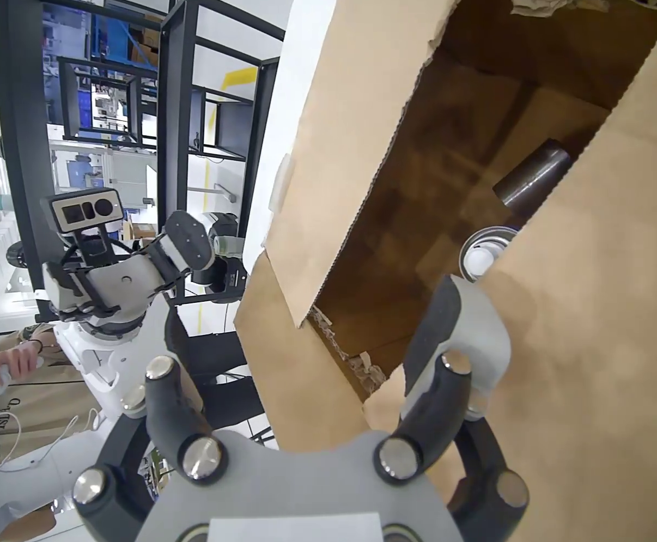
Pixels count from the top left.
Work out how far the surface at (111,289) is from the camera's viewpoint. 0.214 metres
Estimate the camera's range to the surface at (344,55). 0.166 metres
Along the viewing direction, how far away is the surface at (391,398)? 0.169 metres
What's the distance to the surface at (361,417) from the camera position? 0.186 metres
